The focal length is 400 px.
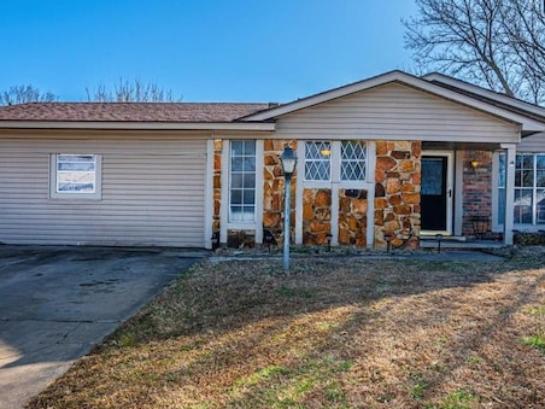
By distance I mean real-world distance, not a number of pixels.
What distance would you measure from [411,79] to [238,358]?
23.2 ft

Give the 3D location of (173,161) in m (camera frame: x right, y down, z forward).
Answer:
(-2.26, -1.01, 9.23)

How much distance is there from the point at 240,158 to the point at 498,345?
6.66 m

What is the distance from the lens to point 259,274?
6120 mm

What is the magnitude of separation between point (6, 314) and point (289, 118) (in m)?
6.05

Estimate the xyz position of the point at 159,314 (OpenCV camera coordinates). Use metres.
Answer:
(-1.19, 1.16, 4.37)

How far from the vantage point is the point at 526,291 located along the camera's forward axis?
500cm

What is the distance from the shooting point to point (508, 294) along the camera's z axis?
191 inches

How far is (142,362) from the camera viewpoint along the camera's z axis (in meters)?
3.17

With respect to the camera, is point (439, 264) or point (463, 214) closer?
point (439, 264)

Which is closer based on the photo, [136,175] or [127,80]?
[136,175]

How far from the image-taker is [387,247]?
8.51 meters

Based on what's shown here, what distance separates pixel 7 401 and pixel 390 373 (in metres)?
2.51

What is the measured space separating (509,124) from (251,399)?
330 inches

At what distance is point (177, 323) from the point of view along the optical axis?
405cm

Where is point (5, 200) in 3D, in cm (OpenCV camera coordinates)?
(-612, -10, 956)

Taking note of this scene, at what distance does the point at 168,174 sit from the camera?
364 inches

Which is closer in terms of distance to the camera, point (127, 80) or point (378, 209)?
point (378, 209)

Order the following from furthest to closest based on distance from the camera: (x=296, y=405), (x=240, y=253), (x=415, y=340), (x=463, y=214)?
(x=463, y=214), (x=240, y=253), (x=415, y=340), (x=296, y=405)

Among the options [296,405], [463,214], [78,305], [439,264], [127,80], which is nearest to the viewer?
[296,405]

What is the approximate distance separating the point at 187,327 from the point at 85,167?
6.87 metres

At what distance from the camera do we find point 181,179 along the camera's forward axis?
9.24 m

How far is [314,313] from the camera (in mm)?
4225
